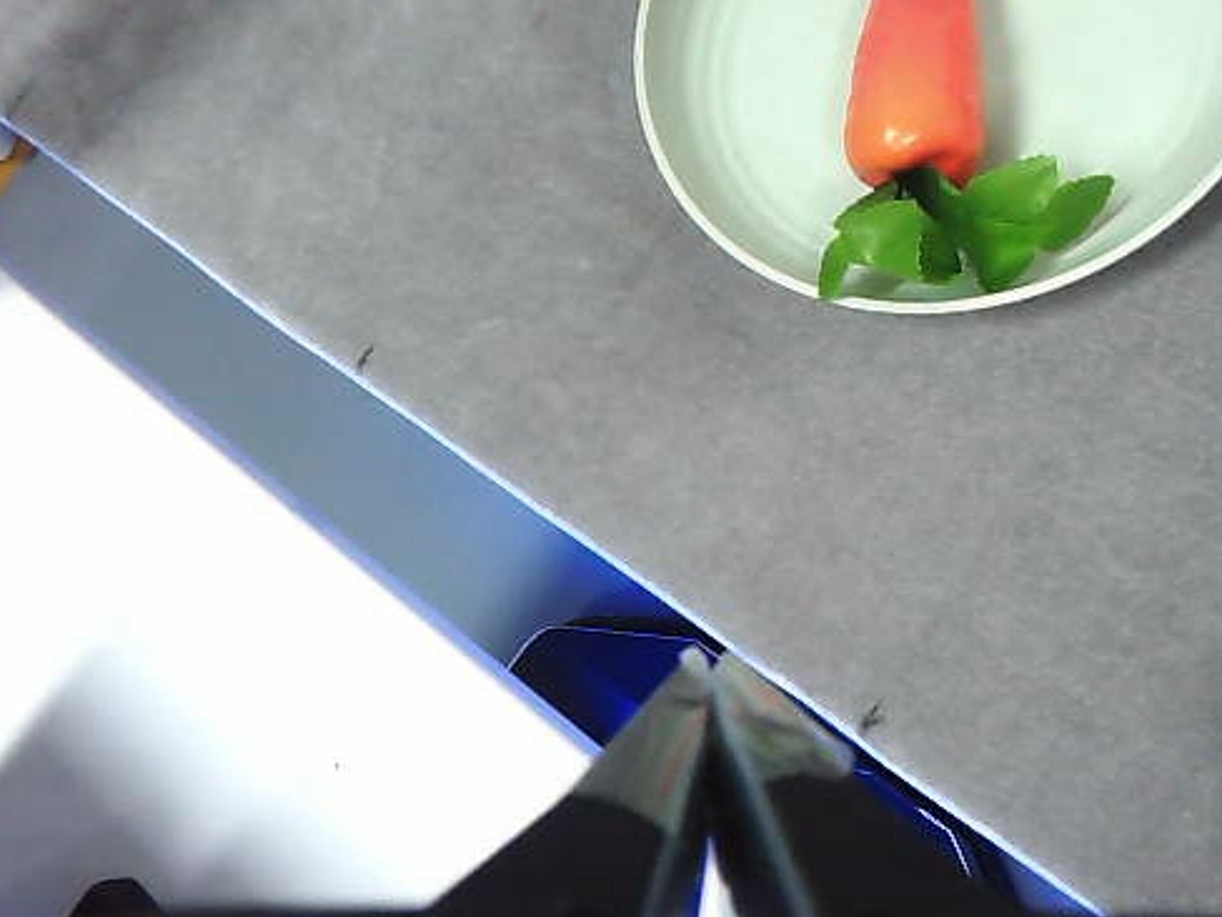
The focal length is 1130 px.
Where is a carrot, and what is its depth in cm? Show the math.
Position in the image: (920, 61)
Edge pixels: (862, 31), (977, 31)
Apparent size = 977 - 862 = 115 px
Real size ~ 3.4 cm
Depth = focal length * real size / apparent size = 1130 * 3.4 / 115 = 33.4 cm
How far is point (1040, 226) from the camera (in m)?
0.32
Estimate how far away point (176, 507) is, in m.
0.42
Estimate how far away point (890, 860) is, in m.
0.09
